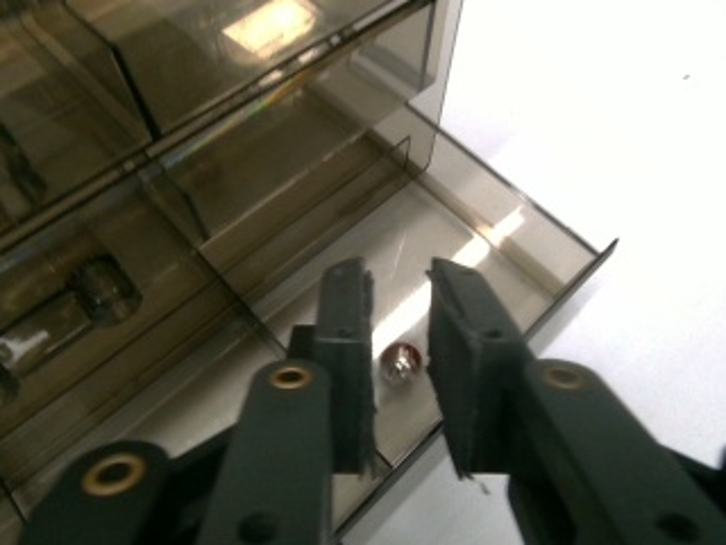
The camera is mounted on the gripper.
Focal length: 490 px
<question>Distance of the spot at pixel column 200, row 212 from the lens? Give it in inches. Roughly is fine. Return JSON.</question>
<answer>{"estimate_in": 4}</answer>
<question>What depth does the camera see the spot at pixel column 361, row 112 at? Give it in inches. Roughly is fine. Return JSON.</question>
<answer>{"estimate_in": 5}</answer>
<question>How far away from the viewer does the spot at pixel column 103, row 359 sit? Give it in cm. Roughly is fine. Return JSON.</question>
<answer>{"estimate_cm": 11}</answer>
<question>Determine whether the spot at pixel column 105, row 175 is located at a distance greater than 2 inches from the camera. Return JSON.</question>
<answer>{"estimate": true}</answer>
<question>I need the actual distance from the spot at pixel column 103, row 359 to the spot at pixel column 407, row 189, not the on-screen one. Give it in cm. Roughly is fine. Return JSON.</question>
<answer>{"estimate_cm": 10}</answer>
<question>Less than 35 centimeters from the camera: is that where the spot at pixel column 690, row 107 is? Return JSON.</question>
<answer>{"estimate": true}</answer>
